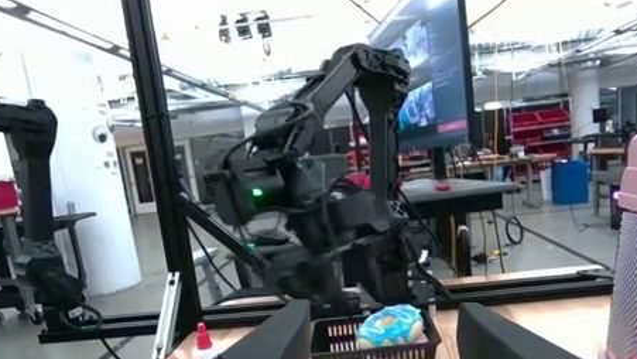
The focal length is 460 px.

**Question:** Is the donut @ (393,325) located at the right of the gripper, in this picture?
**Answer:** Yes.

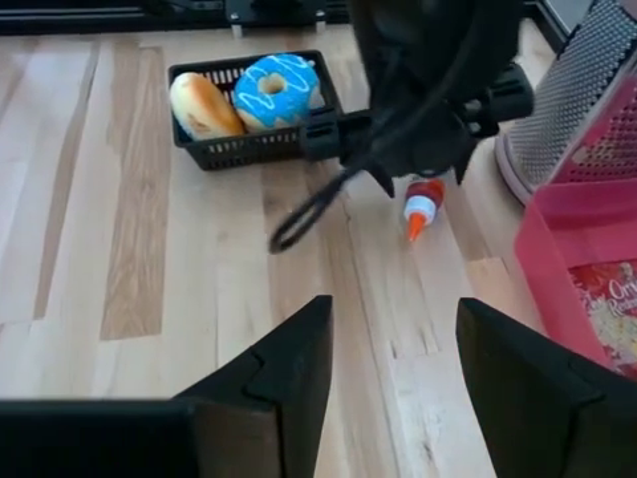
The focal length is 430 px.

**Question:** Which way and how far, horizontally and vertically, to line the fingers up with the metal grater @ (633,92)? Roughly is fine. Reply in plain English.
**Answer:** Move 19 centimeters right and 5 centimeters up.

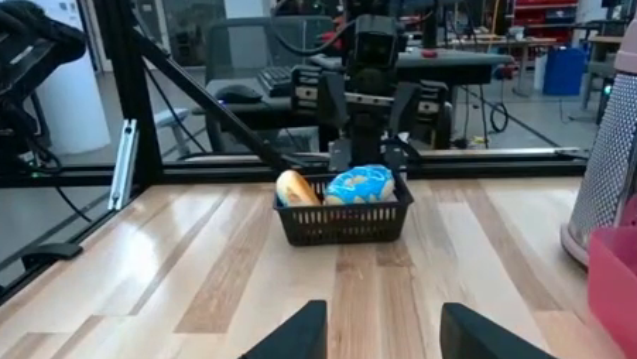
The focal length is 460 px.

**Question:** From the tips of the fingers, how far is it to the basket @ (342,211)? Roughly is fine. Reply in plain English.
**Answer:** Approximately 40 centimeters.

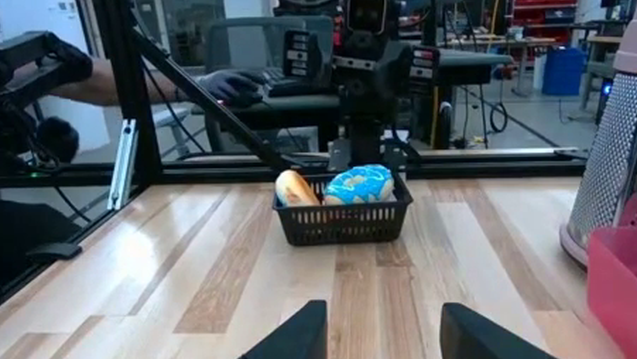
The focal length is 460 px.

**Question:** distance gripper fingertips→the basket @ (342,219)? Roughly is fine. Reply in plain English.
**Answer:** It measures 41 centimeters.

